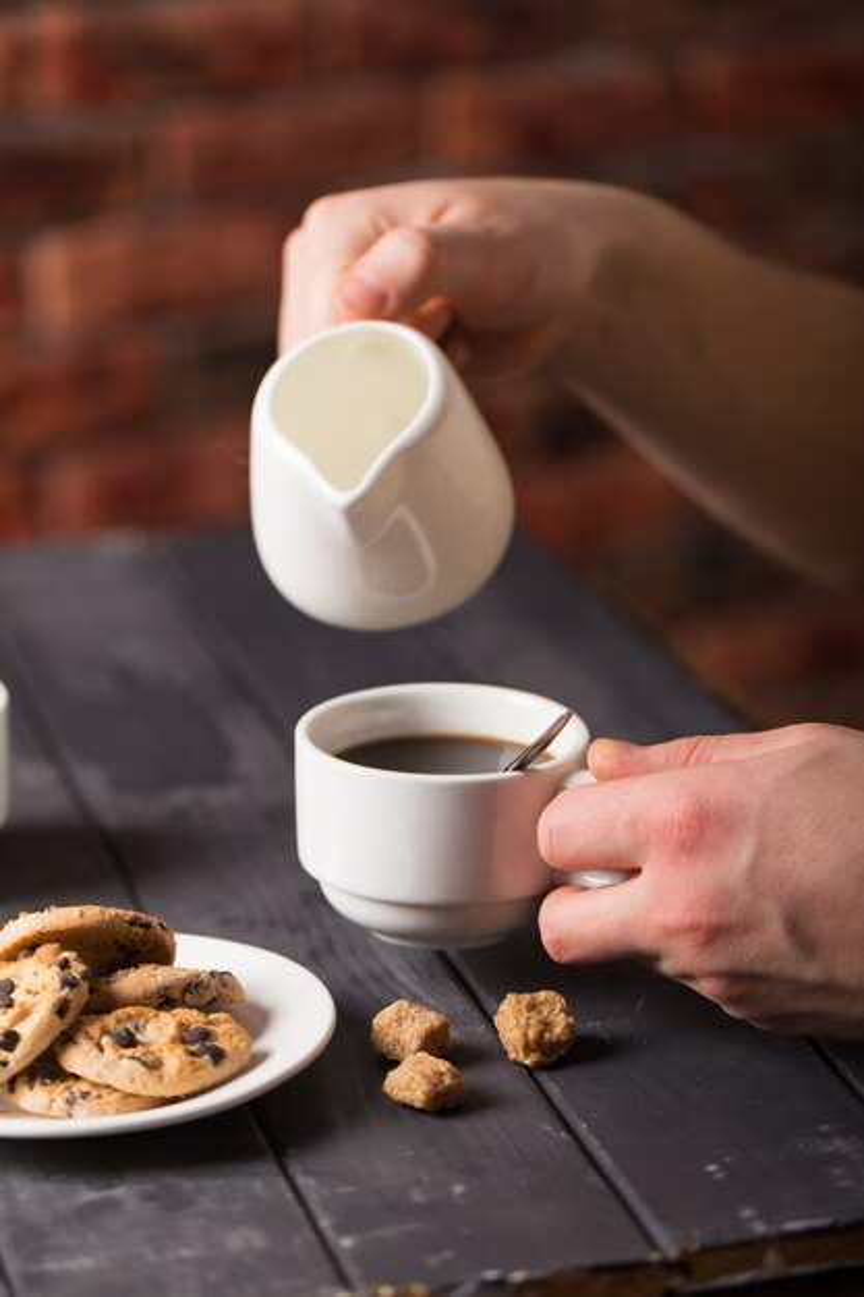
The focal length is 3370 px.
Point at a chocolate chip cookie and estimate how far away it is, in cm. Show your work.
Location: (156, 1049)
Endpoints: (56, 1049), (251, 1049)
Apparent size = 251 - 56 = 195 px
Real size ≈ 5.3 cm
Depth = focal length × real size / apparent size = 3370 × 5.3 / 195 = 91.6 cm
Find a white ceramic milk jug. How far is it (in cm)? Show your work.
Location: (373, 479)
Endpoints: (338, 326), (409, 624)
Apparent size = √((409 - 338)² + (624 - 326)²) = 306 px
Real size ≈ 9.8 cm
Depth = focal length × real size / apparent size = 3370 × 9.8 / 306 = 107.9 cm
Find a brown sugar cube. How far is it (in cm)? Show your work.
Location: (425, 1084)
Endpoints: (384, 1078), (467, 1088)
Apparent size = √((467 - 384)² + (1088 - 1078)²) = 84 px
Real size ≈ 2.3 cm
Depth = focal length × real size / apparent size = 3370 × 2.3 / 84 = 92.3 cm
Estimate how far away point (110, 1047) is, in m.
0.919
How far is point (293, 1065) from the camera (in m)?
0.930
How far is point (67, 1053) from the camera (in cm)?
92.4
